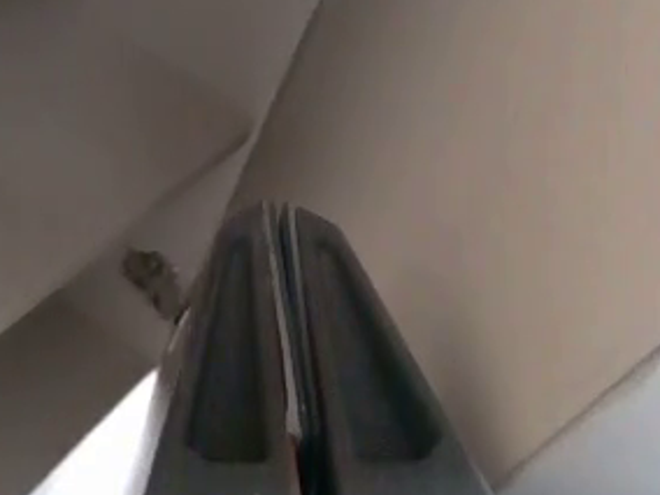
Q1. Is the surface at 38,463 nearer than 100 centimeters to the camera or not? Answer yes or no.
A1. yes

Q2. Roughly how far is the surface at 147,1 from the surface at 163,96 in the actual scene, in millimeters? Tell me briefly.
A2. Taking depth into account, the surface at 147,1 and the surface at 163,96 are 63 millimeters apart.

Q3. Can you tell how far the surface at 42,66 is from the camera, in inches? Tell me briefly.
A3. The surface at 42,66 has a depth from the camera of 18.4 inches.

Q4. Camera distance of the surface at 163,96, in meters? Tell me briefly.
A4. The surface at 163,96 has a depth from the camera of 0.501 meters.

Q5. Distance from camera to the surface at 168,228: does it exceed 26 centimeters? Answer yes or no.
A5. yes

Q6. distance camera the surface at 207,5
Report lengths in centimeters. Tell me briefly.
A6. The estimated depth of the surface at 207,5 from the camera is 48.0 centimeters.

